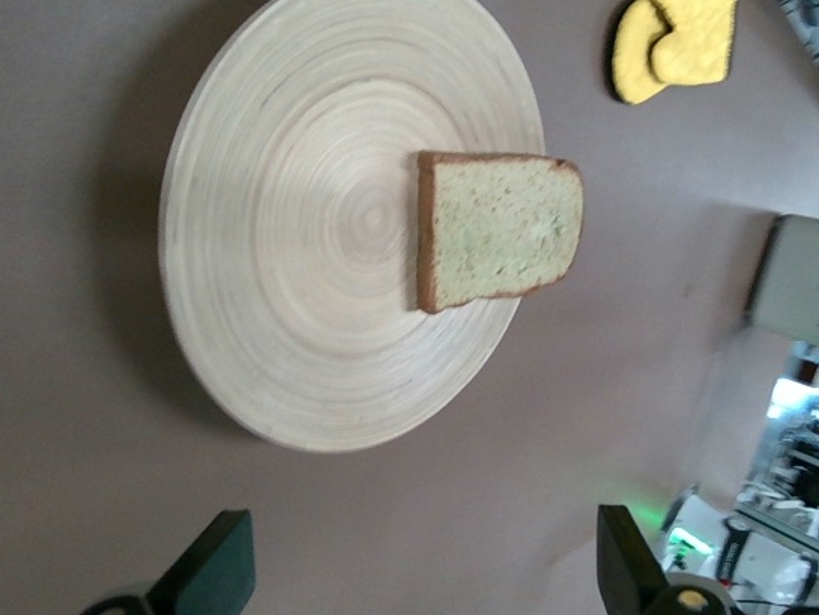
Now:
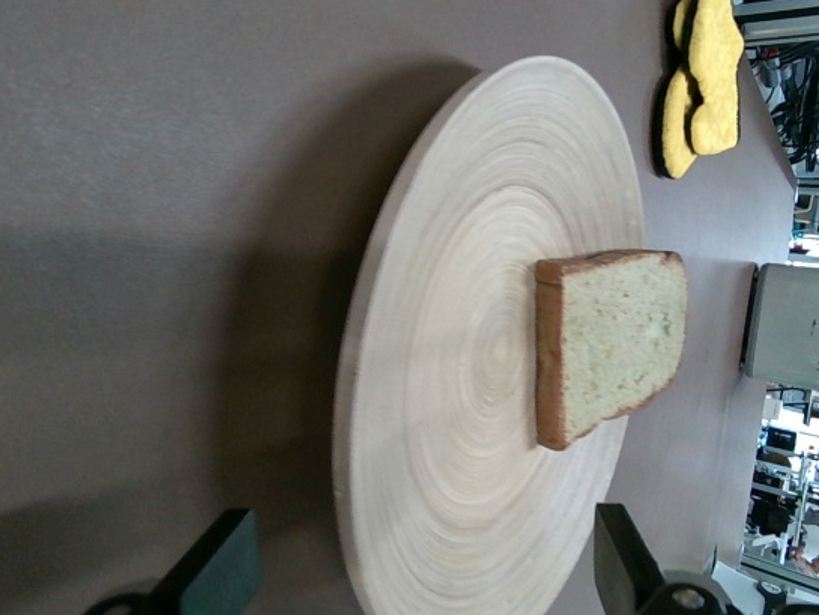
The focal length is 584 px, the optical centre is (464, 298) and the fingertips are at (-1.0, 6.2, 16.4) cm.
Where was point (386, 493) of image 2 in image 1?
[225, 293]
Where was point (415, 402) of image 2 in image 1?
[267, 236]
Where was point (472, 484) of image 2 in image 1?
[336, 321]
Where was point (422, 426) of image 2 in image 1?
[276, 257]
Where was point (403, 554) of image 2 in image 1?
[243, 344]
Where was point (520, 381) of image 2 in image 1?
[398, 251]
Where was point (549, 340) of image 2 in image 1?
[425, 219]
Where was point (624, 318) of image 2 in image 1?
[505, 211]
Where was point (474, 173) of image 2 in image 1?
[327, 61]
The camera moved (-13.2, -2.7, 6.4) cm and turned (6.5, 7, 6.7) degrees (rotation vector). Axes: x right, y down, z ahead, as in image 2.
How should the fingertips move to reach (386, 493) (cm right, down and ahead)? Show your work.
In image 1: (225, 293)
Lens distortion: small
Without the rotation = (225, 293) rotated by (-6.5, -7, -6.7) degrees = (140, 395)
Disparity in x = 140 − 386 = -246 px
Pixels from centre = 140 − 464 = -324 px
Depth = (focal length × move right − pixels from centre × move ahead) ÷ disparity = (584 × (-13.2) − (-324) × 6.4) ÷ (-246) = (-7708.8 − (-2073.6)) ÷ (-246) = -5635.2 ÷ (-246) = 22.9 cm
Right of the camera = (x − centre x) × depth ÷ focal length = (386 − 464) × 22.9 ÷ 584 = -3.1 cm
Down from the camera = (y − centre y) × depth ÷ focal length = (493 − 298) × 22.9 ÷ 584 = 7.6 cm
From the fingertips = (right, down, depth) − fingertips = (-3.1, 7.6, 22.9) − (-1.0, 6.2, 16.4) = (-2.1, 1.4, 6.5) cm
Between the fingers? no
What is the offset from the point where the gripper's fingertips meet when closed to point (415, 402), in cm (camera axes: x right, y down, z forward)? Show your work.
In image 1: (267, 236)
Lens distortion: small
Without the rotation = (267, 236) rotated by (-6.5, -7, -6.7) degrees = (182, 330)
Disparity in x = 182 − 415 = -233 px
Pixels from centre = 182 − 464 = -282 px
Depth = (focal length × move right − pixels from centre × move ahead) ÷ disparity = (584 × (-13.2) − (-282) × 6.4) ÷ (-233) = (-7708.8 − (-1804.8)) ÷ (-233) = -5904 ÷ (-233) = 25.3 cm
Right of the camera = (x − centre x) × depth ÷ focal length = (415 − 464) × 25.3 ÷ 584 = -2.1 cm
Down from the camera = (y − centre y) × depth ÷ focal length = (402 − 298) × 25.3 ÷ 584 = 4.5 cm
From the fingertips = (right, down, depth) − fingertips = (-2.1, 4.5, 25.3) − (-1.0, 6.2, 16.4) = (-1.1, -1.7, 8.9) cm
Between the fingers? no
